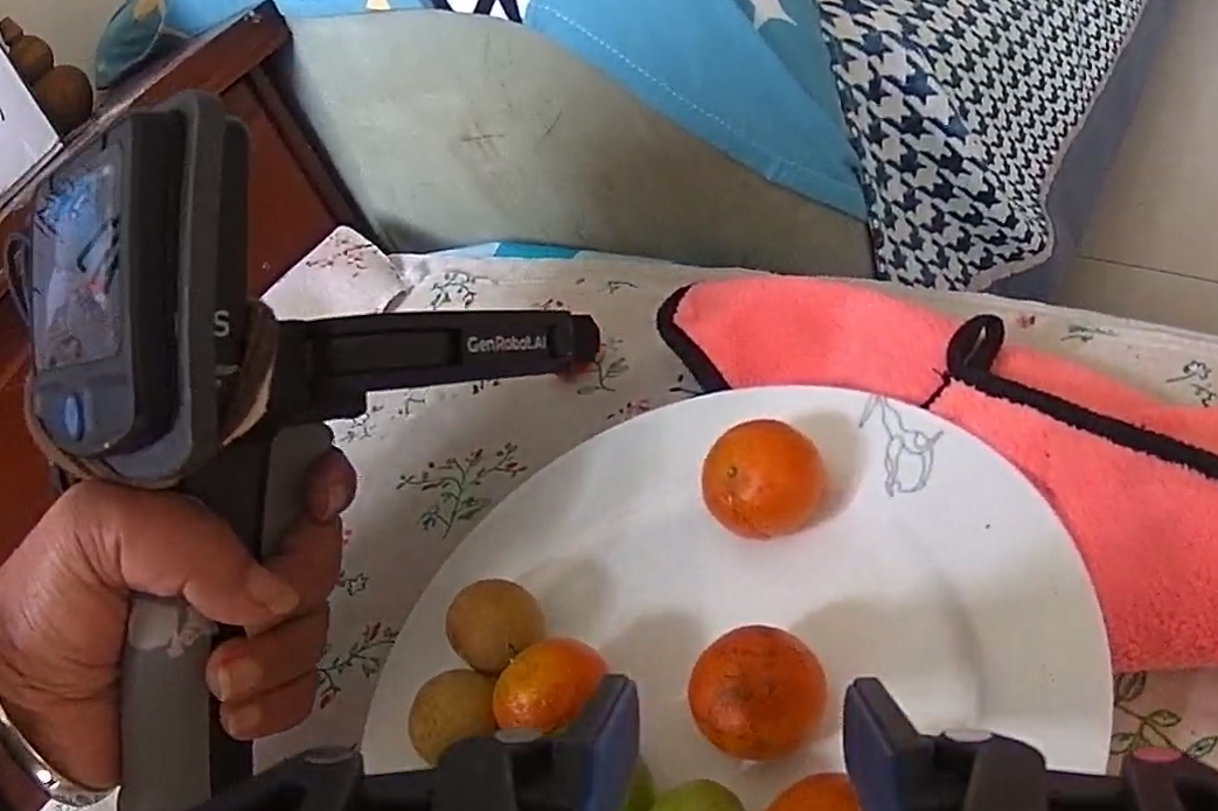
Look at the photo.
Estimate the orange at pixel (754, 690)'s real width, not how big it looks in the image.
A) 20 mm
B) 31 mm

B) 31 mm

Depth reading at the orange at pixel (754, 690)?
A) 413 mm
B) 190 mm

B) 190 mm

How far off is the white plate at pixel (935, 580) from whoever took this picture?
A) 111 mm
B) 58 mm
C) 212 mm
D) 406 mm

C) 212 mm

